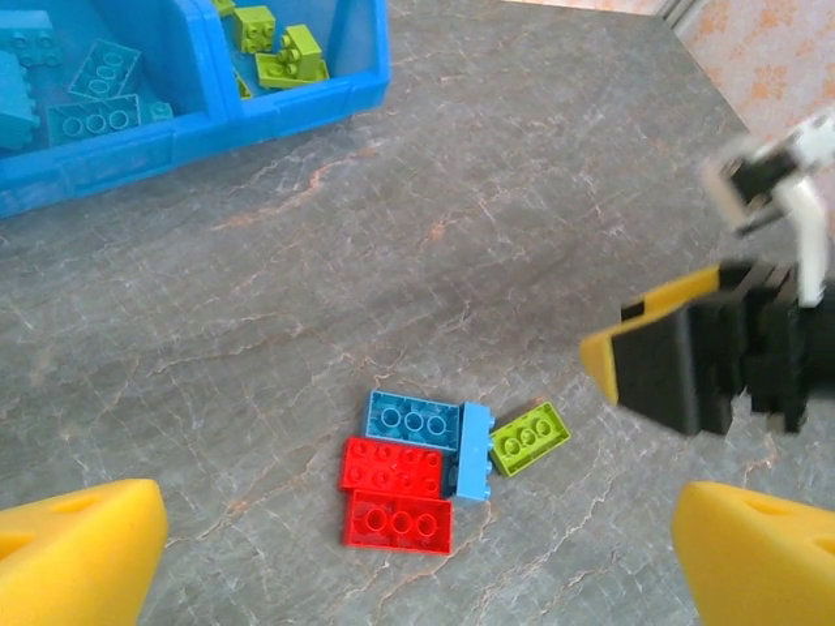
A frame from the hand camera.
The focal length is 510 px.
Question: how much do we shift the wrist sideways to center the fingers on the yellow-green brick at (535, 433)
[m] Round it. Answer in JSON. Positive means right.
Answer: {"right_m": 0.09}

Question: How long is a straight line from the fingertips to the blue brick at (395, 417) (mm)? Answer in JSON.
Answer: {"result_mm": 251}

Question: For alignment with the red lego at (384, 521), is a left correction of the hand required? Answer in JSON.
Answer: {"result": true}

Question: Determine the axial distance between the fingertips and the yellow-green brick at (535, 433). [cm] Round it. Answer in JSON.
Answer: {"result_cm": 23}

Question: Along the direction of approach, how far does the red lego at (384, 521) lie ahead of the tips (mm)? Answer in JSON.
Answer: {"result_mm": 153}

